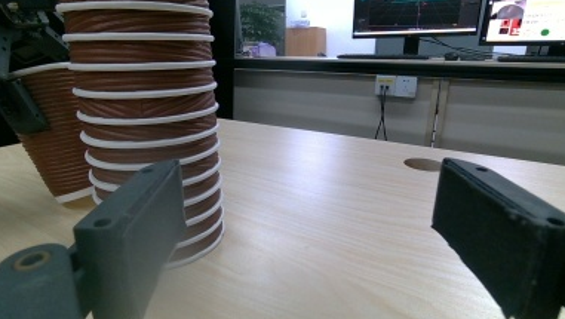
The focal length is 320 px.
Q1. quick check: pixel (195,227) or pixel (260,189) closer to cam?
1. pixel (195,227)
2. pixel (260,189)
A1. 1

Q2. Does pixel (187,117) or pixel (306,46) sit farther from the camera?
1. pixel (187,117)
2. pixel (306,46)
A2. 2

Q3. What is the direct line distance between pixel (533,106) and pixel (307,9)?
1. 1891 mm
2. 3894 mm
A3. 2

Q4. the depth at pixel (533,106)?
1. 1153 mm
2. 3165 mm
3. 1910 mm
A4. 1

